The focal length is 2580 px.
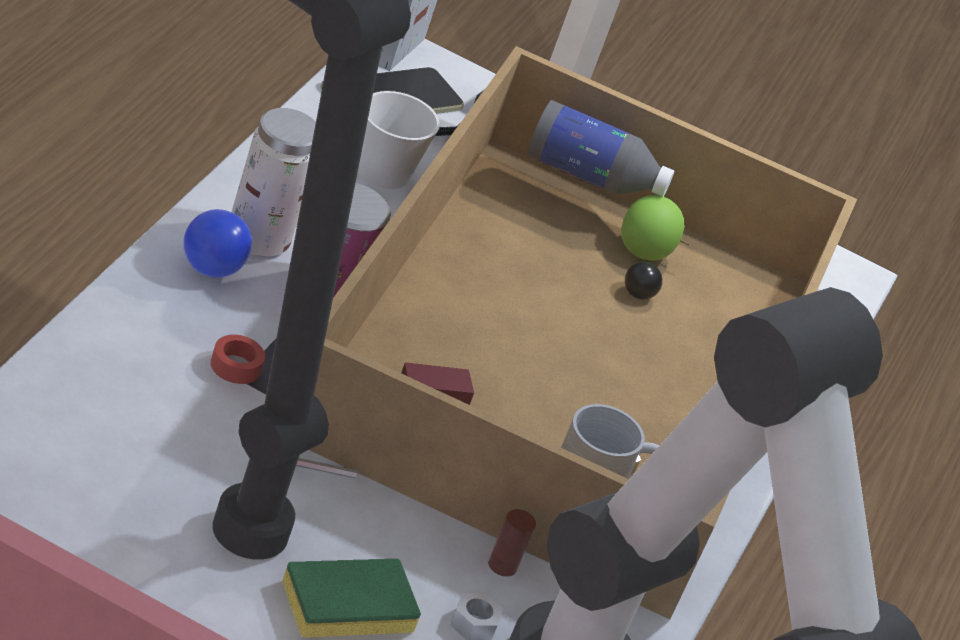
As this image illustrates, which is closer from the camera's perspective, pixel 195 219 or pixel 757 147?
pixel 195 219

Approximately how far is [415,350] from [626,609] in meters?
0.459

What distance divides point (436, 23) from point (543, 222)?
1.503 m

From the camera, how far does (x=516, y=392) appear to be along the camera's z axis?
8.254 ft

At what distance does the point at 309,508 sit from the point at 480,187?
0.569 meters

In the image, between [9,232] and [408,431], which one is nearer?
[408,431]

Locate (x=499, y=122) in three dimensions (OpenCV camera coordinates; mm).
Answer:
(21, -216, 2823)

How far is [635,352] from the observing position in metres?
2.619

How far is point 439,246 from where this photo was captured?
2.662 m

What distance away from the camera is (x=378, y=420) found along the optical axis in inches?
91.53

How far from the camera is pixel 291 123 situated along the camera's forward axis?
98.71 inches

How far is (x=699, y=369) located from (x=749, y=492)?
0.566ft

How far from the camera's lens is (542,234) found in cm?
273.0

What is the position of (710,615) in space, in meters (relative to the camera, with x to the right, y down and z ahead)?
(0.295, 0.378, 3.296)

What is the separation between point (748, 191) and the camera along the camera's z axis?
9.073ft

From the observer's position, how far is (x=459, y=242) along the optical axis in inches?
105.41

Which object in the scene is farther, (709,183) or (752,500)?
(709,183)
